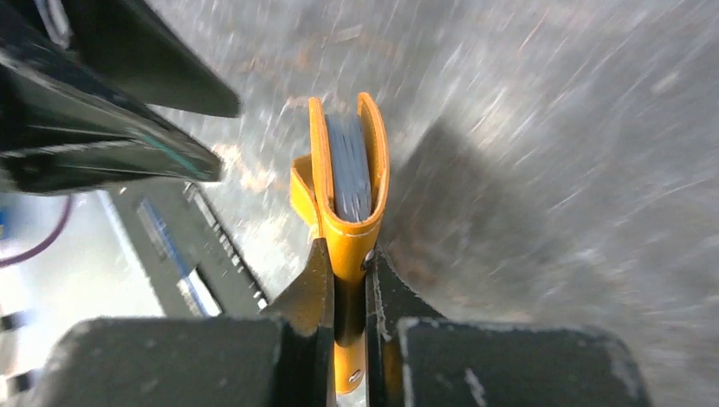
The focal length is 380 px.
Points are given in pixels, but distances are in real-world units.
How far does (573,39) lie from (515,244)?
0.087m

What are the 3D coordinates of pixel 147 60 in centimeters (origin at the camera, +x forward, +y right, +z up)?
(18.2, -10.4, 7.1)

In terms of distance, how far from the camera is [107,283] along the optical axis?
40.1 centimetres

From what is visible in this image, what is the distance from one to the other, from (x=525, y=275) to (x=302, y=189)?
0.104m

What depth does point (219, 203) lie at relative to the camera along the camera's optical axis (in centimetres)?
28.7

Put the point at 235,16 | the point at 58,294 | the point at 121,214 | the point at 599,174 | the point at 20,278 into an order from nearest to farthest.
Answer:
the point at 599,174
the point at 235,16
the point at 121,214
the point at 58,294
the point at 20,278

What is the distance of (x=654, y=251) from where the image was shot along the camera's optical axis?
0.137m

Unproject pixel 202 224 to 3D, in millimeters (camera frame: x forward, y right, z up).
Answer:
(301, -127, -17)

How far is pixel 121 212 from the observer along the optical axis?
0.376m

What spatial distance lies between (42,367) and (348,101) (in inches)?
24.88

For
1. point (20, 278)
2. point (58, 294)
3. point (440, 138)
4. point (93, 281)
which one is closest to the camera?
point (440, 138)

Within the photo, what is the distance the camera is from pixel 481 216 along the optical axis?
0.566ft

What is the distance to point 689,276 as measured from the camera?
131 mm

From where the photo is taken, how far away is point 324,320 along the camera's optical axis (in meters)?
0.074

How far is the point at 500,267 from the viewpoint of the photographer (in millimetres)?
168

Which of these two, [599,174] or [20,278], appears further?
[20,278]

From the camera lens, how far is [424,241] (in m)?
0.189

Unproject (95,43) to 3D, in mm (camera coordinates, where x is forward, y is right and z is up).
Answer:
(175, -125, 76)

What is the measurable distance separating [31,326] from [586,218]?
0.746 m

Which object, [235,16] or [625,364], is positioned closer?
[625,364]

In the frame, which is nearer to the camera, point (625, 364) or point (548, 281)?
point (625, 364)

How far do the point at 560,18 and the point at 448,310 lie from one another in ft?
0.448

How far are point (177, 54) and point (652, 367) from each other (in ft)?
0.794
